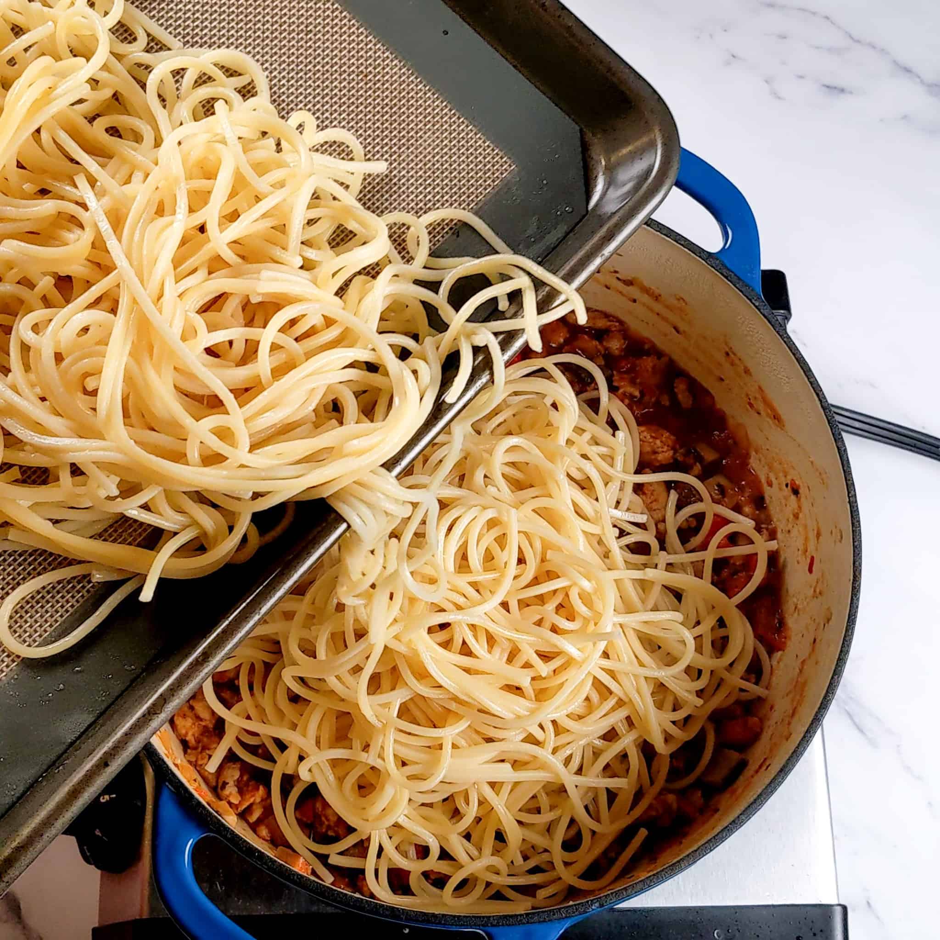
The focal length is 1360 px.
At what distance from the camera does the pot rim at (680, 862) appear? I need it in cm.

49.4 cm.

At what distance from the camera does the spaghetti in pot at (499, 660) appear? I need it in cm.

55.7 cm.

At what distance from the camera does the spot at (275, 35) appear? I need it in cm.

49.3 cm.

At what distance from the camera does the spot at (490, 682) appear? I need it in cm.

55.4 cm.

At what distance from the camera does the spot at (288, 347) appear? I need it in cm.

47.0 cm.

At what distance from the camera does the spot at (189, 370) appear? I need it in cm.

45.8 cm.

